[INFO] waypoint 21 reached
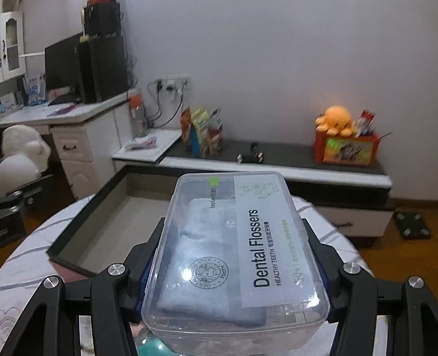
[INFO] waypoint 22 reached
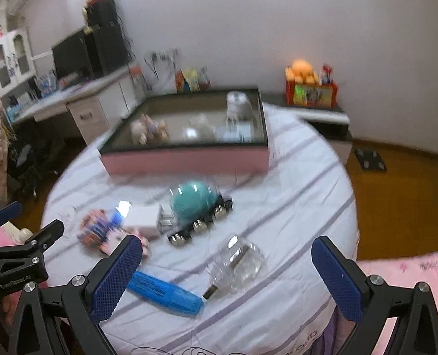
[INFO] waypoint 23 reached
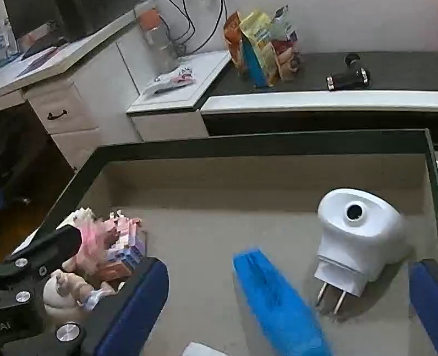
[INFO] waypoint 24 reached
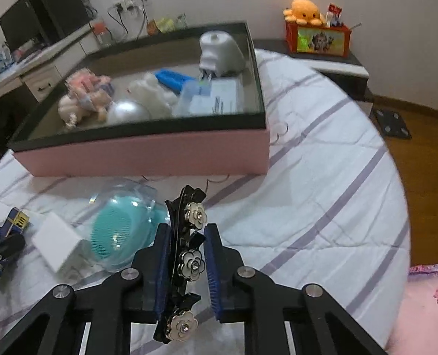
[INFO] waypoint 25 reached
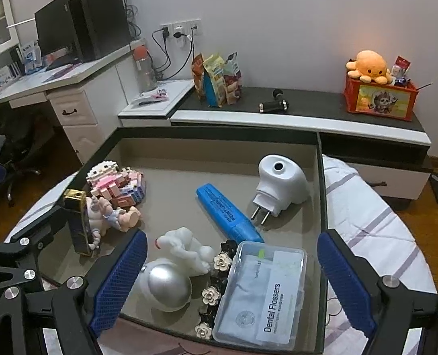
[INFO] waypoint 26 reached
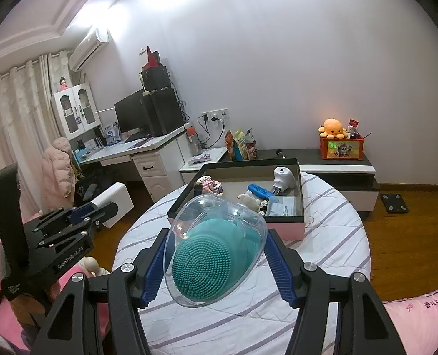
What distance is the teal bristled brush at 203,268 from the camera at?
The camera sees the teal bristled brush at 203,268 at a depth of 86 mm.
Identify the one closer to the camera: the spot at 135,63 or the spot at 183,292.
Between the spot at 135,63 and the spot at 183,292, the one closer to the camera is the spot at 183,292.
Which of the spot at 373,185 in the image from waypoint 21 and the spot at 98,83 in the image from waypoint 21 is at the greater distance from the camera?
When the spot at 373,185 in the image from waypoint 21 and the spot at 98,83 in the image from waypoint 21 are compared by camera distance, the farther is the spot at 98,83 in the image from waypoint 21.
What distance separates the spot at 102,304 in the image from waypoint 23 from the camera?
The spot at 102,304 in the image from waypoint 23 appears at a camera distance of 89 mm.
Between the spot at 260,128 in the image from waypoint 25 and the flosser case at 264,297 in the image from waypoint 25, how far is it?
A string stretched from the flosser case at 264,297 in the image from waypoint 25 to the spot at 260,128 in the image from waypoint 25 would measure 194 mm.
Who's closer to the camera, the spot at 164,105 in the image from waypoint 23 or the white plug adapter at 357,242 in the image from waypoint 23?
Of the spot at 164,105 in the image from waypoint 23 and the white plug adapter at 357,242 in the image from waypoint 23, the shallower in depth is the white plug adapter at 357,242 in the image from waypoint 23.
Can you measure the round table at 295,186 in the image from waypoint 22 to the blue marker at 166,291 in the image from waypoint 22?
The segment joining the round table at 295,186 in the image from waypoint 22 and the blue marker at 166,291 in the image from waypoint 22 has a length of 214 mm.
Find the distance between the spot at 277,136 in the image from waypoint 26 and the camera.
The camera is separated from the spot at 277,136 in the image from waypoint 26 by 1409 mm.
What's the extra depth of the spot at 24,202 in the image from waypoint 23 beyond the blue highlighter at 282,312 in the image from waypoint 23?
Compared with the blue highlighter at 282,312 in the image from waypoint 23, the spot at 24,202 in the image from waypoint 23 is farther from the lens by 1637 mm.
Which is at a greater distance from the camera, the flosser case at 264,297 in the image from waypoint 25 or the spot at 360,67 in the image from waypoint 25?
Of the flosser case at 264,297 in the image from waypoint 25 and the spot at 360,67 in the image from waypoint 25, the one farther from the camera is the spot at 360,67 in the image from waypoint 25.
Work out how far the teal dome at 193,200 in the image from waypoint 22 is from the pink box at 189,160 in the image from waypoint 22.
As the crow flies, the teal dome at 193,200 in the image from waypoint 22 to the pink box at 189,160 in the image from waypoint 22 is 72 mm.
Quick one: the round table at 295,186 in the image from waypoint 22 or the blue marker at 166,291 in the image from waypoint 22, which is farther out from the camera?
Checking the blue marker at 166,291 in the image from waypoint 22 against the round table at 295,186 in the image from waypoint 22, the farther from the camera turns out to be the round table.
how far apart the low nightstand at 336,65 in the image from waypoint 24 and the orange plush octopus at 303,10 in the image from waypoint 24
Straight-line distance, the low nightstand at 336,65 in the image from waypoint 24 to the orange plush octopus at 303,10 in the image from waypoint 24: 298 mm.
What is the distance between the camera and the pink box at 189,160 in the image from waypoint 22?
The distance between the lens and the pink box at 189,160 in the image from waypoint 22 is 297 mm.
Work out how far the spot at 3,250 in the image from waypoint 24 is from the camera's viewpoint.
Seen from the camera, the spot at 3,250 in the image from waypoint 24 lies at a depth of 126 mm.
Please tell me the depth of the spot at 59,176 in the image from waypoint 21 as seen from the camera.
Relative to the camera, the spot at 59,176 in the image from waypoint 21 sits at a depth of 1937 mm.
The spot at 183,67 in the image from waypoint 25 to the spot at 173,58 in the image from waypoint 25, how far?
In the real scene, the spot at 183,67 in the image from waypoint 25 and the spot at 173,58 in the image from waypoint 25 are separated by 80 mm, point to point.
